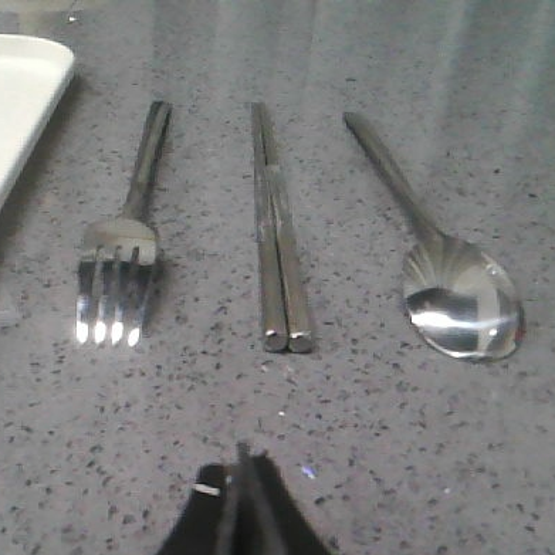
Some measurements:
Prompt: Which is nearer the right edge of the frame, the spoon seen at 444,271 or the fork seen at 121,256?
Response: the spoon

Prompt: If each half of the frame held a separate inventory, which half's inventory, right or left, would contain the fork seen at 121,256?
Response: left

